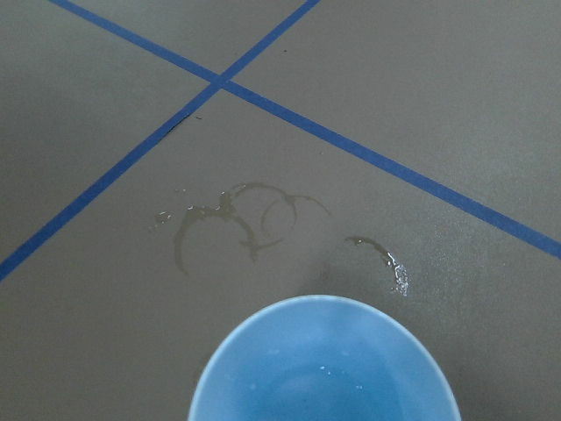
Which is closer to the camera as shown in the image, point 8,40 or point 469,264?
point 469,264

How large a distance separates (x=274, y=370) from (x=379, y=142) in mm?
166

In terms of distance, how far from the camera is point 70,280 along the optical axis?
0.231 m

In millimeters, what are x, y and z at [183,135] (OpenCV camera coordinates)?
(-68, -52, 285)

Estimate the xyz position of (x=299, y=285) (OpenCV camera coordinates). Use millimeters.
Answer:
(10, 42, 224)

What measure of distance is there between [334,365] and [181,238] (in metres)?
0.117

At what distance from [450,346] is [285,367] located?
0.284 feet

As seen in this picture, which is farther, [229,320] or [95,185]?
[95,185]

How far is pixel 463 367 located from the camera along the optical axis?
198 millimetres

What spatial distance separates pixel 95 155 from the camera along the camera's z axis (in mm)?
278

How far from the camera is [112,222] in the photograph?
9.84 inches

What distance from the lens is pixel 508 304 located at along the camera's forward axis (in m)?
0.213

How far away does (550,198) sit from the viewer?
245 millimetres

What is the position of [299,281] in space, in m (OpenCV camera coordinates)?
(0.010, 0.041, 0.225)

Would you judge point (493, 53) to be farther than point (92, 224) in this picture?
Yes

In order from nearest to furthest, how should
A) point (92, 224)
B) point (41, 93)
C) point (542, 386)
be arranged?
point (542, 386) → point (92, 224) → point (41, 93)

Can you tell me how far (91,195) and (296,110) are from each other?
0.495 feet

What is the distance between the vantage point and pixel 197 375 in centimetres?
20.1

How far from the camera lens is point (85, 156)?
278mm

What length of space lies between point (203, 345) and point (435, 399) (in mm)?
122

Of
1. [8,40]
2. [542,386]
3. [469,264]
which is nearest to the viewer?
[542,386]

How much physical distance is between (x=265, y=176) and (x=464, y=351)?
0.150 m

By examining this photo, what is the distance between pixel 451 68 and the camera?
12.10 inches
